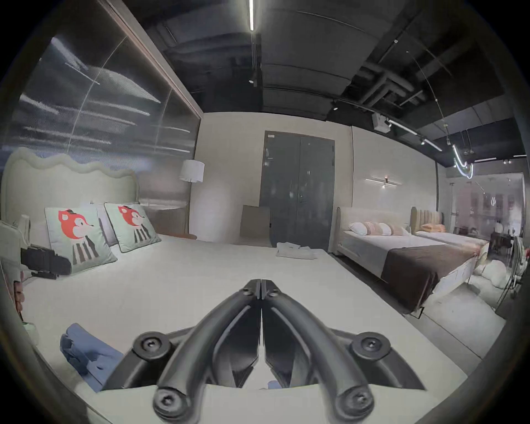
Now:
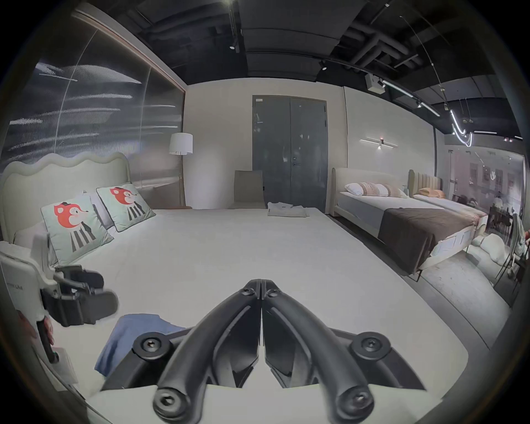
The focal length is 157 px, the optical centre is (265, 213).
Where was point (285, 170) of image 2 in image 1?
[291, 207]
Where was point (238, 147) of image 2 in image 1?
[247, 181]
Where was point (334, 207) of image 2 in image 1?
[337, 246]
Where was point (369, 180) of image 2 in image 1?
[373, 219]
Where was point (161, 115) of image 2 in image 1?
[176, 139]
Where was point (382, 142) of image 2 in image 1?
[386, 180]
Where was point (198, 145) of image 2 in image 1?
[209, 175]
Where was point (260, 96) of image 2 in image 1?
[272, 132]
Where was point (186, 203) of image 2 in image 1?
[191, 232]
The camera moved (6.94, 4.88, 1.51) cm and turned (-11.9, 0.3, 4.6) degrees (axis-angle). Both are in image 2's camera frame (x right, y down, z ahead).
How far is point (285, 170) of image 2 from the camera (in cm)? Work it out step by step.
Match in image 1: (291, 207)
Lens distortion: small
With the camera's turn undone = (291, 207) rotated by (11.9, -0.3, -4.6) degrees = (289, 172)
Shift in x = 289 - 285 = 4 px, too small to triangulate
Depth by eye: about 284.0 cm
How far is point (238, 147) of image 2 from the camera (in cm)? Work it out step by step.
Match in image 1: (247, 181)
Lens distortion: small
With the camera's turn undone = (247, 181) rotated by (11.9, -0.3, -4.6) degrees = (241, 147)
Shift in x = 241 - 238 = 3 px, too small to triangulate
Depth by eye: about 268.3 cm
